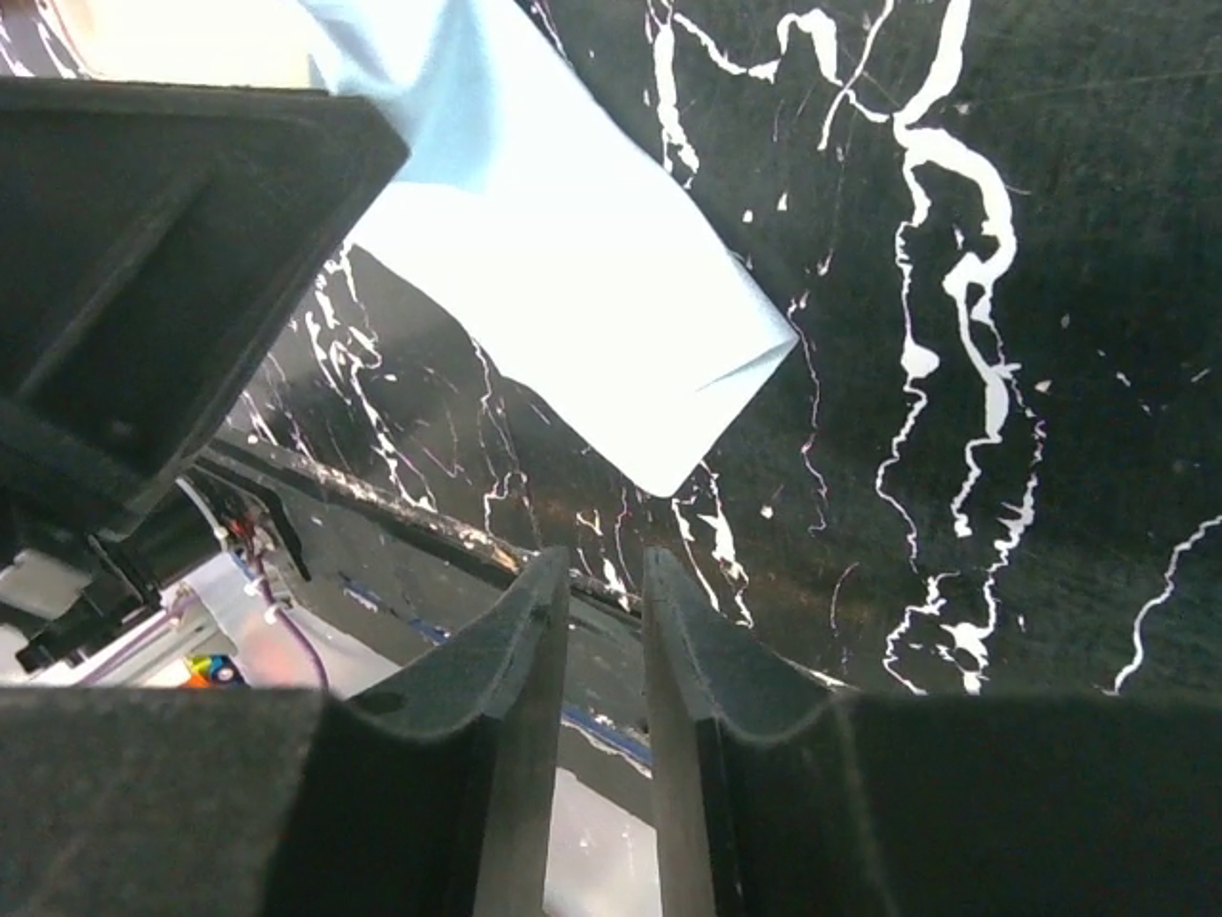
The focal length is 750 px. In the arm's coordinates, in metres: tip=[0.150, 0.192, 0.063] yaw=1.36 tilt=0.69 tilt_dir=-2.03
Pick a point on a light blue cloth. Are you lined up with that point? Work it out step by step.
Light blue cloth: at (579, 266)
Spot straight below the gripper: (742, 438)
Error right in the picture: about -0.048 m
Error up in the picture: about 0.031 m
Picture right, in the arm's axes = (cos(yaw), sin(yaw)) = (cos(1.36), sin(1.36)) = (0.209, 0.978)
Picture up, in the arm's axes = (-sin(yaw), cos(yaw)) = (-0.978, 0.209)
Move = error right * picture right + error up * picture up = -0.048 * (0.209, 0.978) + 0.031 * (-0.978, 0.209) = (-0.040, -0.040) m
New position = tip + move = (0.150, 0.192) + (-0.040, -0.040) = (0.110, 0.152) m
Distance to move = sqrt((-0.040)^2 + (-0.040)^2) = 0.057 m
Lined up (within 0.02 m)? 0.057 >= 0.02, so no
